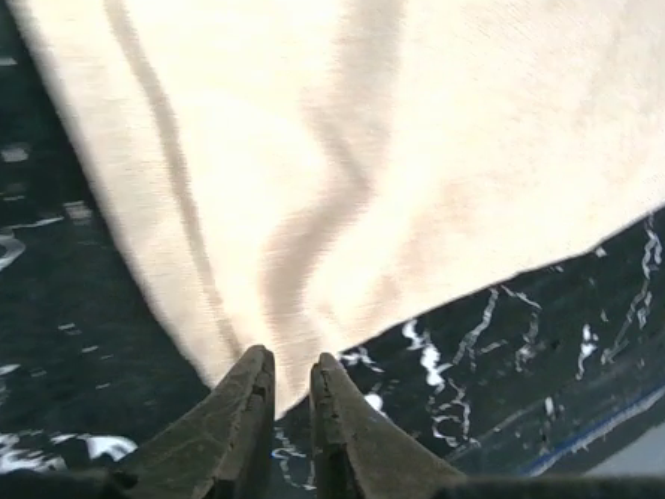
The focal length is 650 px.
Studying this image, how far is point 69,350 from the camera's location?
197 mm

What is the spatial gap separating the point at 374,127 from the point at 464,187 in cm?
4.4

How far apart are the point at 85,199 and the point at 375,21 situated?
9.4 cm

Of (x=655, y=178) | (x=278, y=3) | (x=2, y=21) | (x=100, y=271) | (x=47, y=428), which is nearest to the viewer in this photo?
(x=2, y=21)

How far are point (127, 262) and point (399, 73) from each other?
98 millimetres

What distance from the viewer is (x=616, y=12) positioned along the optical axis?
21.9 centimetres

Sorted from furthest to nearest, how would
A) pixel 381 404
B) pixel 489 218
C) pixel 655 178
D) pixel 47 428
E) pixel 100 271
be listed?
pixel 381 404, pixel 655 178, pixel 489 218, pixel 47 428, pixel 100 271

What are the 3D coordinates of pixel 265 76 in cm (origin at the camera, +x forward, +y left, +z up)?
(17.5, 1.8, 4.6)

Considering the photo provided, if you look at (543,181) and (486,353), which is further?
(486,353)

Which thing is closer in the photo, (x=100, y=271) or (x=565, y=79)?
(x=100, y=271)

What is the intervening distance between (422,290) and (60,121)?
0.135 m

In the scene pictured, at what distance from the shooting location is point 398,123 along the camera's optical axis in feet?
0.664

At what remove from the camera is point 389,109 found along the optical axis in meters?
0.199

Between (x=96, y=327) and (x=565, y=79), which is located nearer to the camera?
(x=96, y=327)

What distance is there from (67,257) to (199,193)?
1.64 inches

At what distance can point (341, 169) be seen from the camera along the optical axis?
0.200m

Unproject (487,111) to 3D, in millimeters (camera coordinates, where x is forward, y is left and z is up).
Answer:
(216, -50, 45)

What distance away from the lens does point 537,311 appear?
315 millimetres

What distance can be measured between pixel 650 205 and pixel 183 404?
208 mm

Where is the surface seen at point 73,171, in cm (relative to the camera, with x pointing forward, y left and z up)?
(16.8, 6.8, 2.1)

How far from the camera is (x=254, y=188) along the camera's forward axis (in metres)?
0.191

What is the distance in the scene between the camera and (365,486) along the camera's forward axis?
0.068 m

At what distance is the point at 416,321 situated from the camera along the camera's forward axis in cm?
27.3
